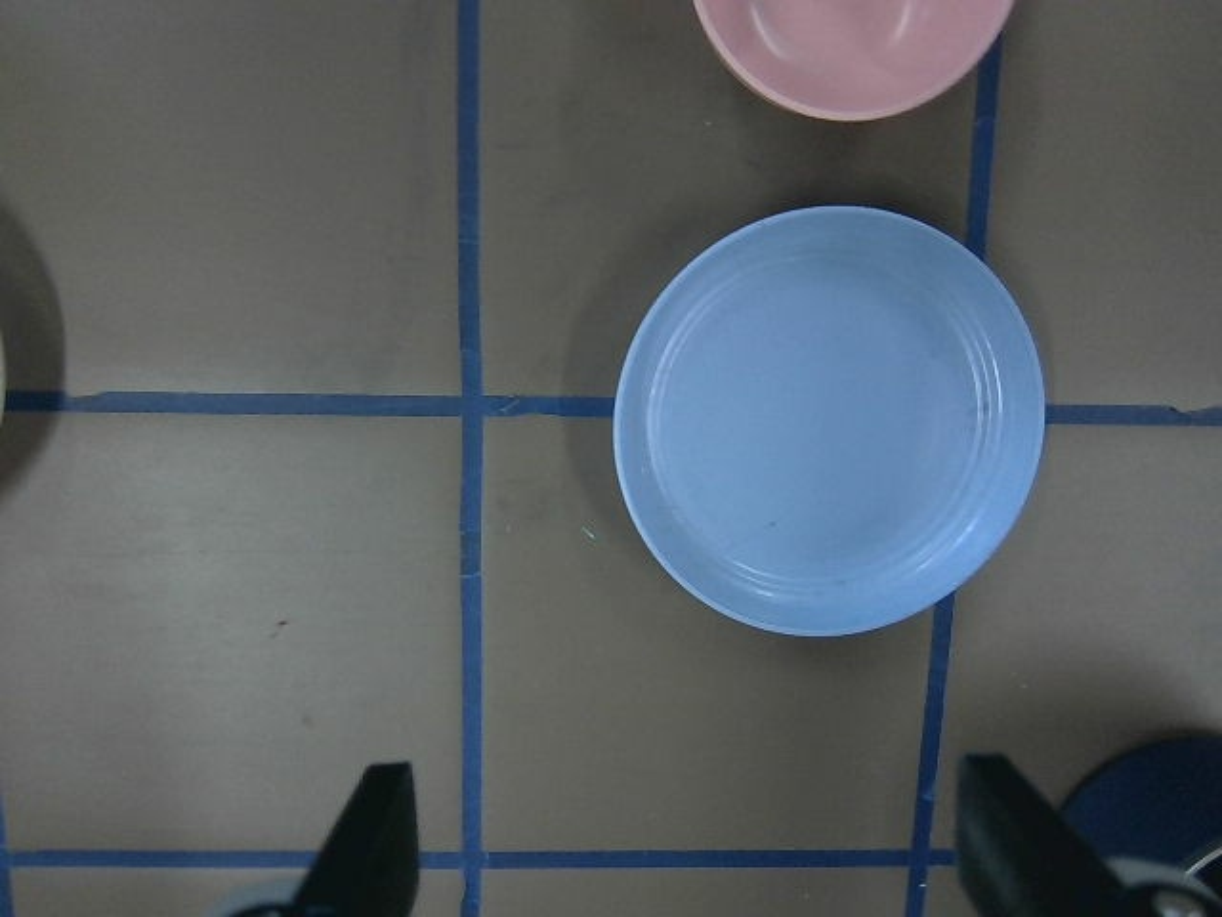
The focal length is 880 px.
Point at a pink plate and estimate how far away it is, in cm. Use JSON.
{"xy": [825, 58], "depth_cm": 40.0}
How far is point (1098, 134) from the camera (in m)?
0.417
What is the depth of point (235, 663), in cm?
44.4
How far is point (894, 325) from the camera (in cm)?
42.4
